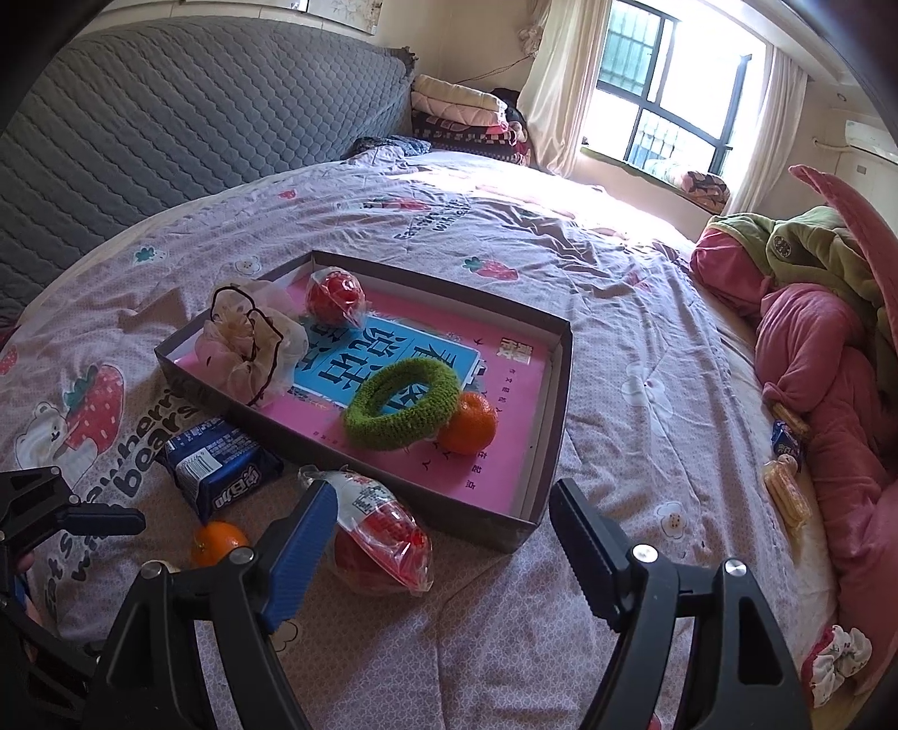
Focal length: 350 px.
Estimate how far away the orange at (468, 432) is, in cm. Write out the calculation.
Physical size ~ 3.7 cm
Edge pixels: (456, 453), (487, 399)
Size in the image = sqrt((487 - 456)**2 + (453 - 399)**2) = 62 px
Depth = focal length * physical size / size in the image = 350 * 3.7 / 62 = 20.9 cm
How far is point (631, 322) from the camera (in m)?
0.40
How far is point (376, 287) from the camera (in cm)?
35.4
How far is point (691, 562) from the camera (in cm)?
17.9
